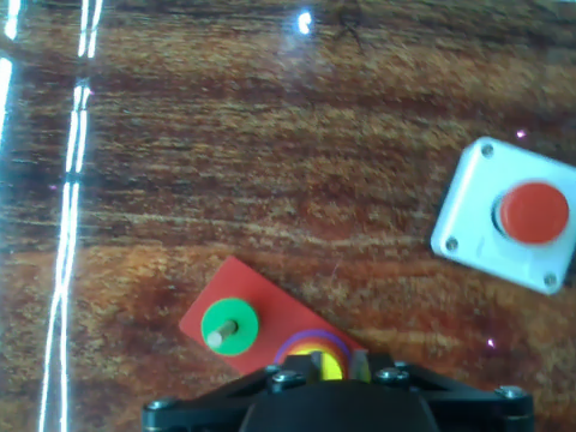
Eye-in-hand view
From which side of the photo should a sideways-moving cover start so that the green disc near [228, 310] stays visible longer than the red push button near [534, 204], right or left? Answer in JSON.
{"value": "right"}
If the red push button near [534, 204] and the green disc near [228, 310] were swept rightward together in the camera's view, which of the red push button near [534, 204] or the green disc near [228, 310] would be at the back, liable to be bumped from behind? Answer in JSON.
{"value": "the green disc"}
